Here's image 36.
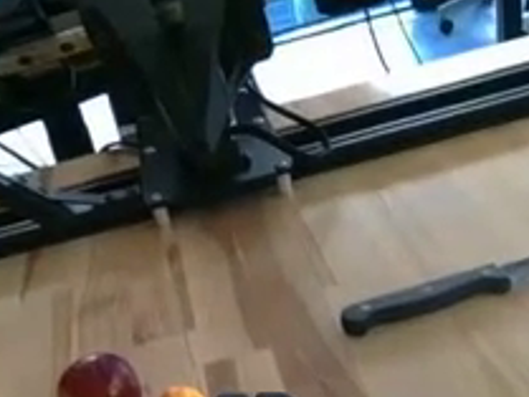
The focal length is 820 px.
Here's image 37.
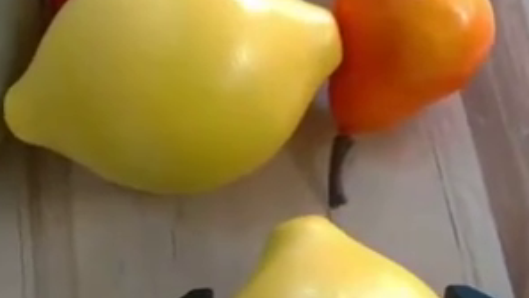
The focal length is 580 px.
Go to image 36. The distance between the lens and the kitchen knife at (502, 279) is 51.3 cm.
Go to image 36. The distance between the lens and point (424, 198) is 63.7 cm.
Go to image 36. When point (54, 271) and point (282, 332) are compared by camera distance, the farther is point (54, 271).
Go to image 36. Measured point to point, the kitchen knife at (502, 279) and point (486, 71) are 33.9 cm apart.
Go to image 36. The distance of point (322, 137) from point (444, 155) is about 10.3 cm.
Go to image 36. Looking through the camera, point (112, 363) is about 45.8 cm away.
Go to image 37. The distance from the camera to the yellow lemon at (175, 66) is 8.7 cm.
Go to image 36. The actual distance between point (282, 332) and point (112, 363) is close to 11.5 cm.
